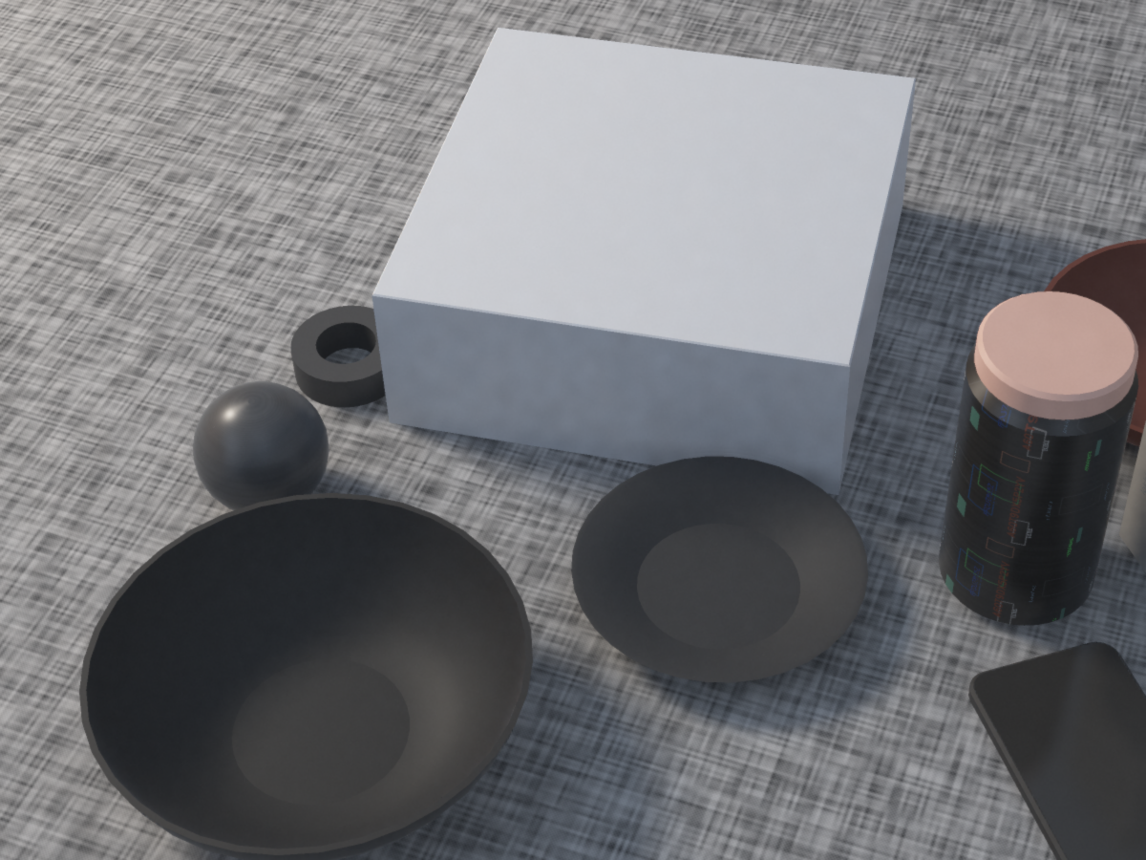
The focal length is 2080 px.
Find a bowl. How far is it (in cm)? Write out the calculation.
Pixel: (307, 677)
Edges: (81, 676), (529, 676)
Span in the image = 529 - 81 = 448 px
True span ≈ 19.6 cm
Distance from the camera = focal length × true span / span in the image = 2080 × 19.6 / 448 = 91.0 cm
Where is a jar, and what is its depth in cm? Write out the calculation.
Pixel: (1037, 456)
Edges: (955, 442), (1118, 474)
Span in the image = √((1118 - 955)² + (474 - 442)²) = 166 px
True span ≈ 7.2 cm
Distance from the camera = focal length × true span / span in the image = 2080 × 7.2 / 166 = 90.2 cm
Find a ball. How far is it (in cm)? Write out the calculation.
Pixel: (260, 444)
Edges: (193, 456), (325, 428)
Span in the image = √((325 - 193)² + (456 - 428)²) = 135 px
True span ≈ 6.5 cm
Distance from the camera = focal length × true span / span in the image = 2080 × 6.5 / 135 = 100.1 cm
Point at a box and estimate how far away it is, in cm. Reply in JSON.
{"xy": [649, 255], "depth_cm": 103.4}
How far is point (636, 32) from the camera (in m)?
1.32
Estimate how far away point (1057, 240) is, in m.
1.17
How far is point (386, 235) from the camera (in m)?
1.19
